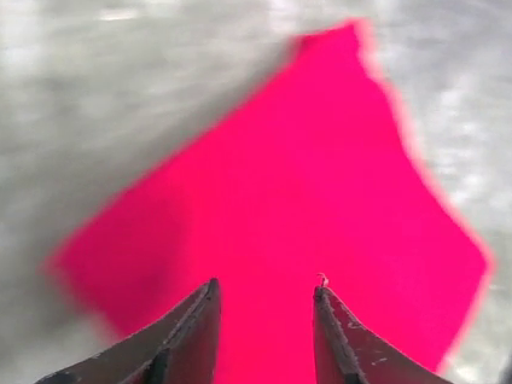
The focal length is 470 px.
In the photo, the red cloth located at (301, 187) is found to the right of the gripper.
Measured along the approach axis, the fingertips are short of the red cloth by 0.11 m.
